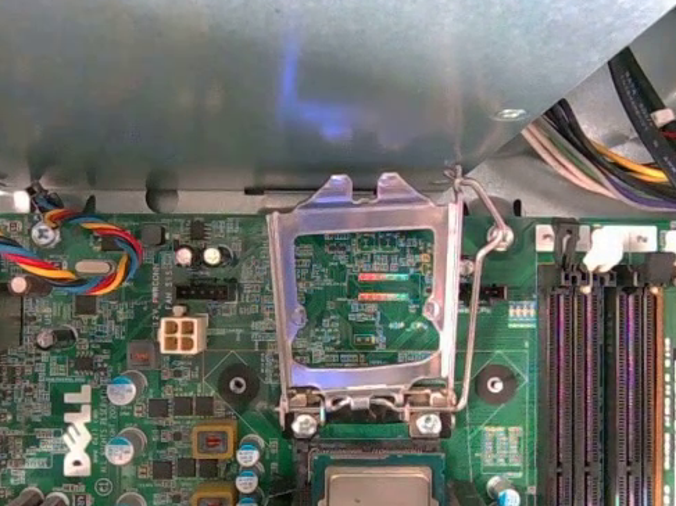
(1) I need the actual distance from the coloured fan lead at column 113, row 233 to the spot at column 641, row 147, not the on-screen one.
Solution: 6.2 inches
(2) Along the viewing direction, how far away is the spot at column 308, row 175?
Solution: 5.9 inches
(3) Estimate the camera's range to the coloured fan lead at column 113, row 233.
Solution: 5.2 inches
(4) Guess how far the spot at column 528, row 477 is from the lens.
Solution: 6.2 inches
